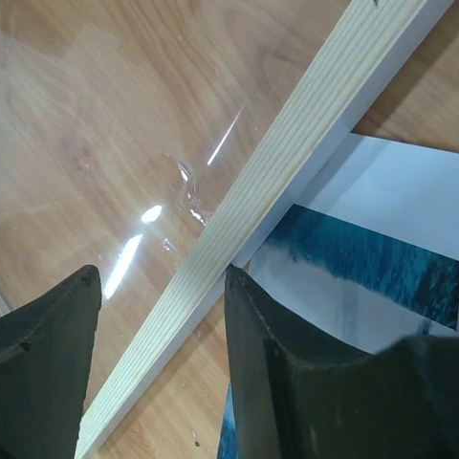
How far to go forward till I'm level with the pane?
About 0.094 m.

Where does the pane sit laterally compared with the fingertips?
Left 0.032 m.

